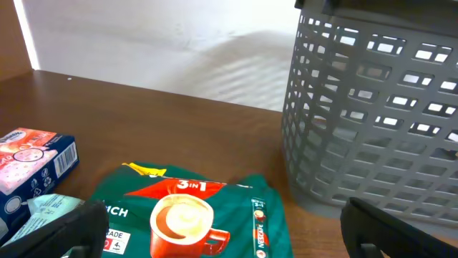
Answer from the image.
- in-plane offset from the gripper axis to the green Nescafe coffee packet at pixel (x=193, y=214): left: 3 cm, then down: 10 cm
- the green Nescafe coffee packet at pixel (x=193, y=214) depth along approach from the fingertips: 9 cm
